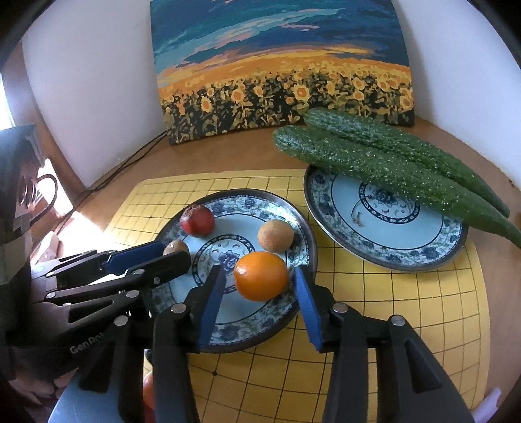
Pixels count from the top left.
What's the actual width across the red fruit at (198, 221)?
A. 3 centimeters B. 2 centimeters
A.
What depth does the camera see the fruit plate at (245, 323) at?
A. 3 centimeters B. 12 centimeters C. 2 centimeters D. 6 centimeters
B.
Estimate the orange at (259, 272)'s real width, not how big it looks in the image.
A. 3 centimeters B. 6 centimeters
A.
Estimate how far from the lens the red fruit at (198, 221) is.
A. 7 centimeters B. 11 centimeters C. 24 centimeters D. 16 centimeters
D.
